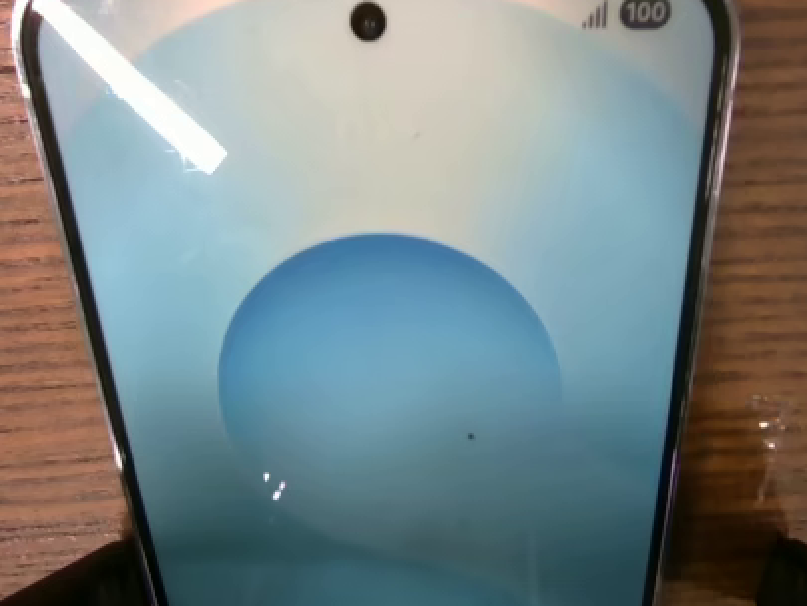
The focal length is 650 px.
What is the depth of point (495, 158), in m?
0.07
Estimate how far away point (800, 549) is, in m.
0.09
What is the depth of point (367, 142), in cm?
6.6
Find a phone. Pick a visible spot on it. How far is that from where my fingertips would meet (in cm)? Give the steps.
Where the fingertips would meet: pixel (452, 575), depth ≈ 9.5 cm
Phone: pixel (385, 174), depth ≈ 6.7 cm
Forward = object depth − fingertip depth = 6.7 − 9.5 = -2.8 cm
Right of the fingertips ≈ -0.7 cm
Down from the fingertips ≈ -5.2 cm
Distance = √(forward² + right² + down²) = √((-2.8)² + (-0.7)² + (-5.2)²) = 5.9 cm
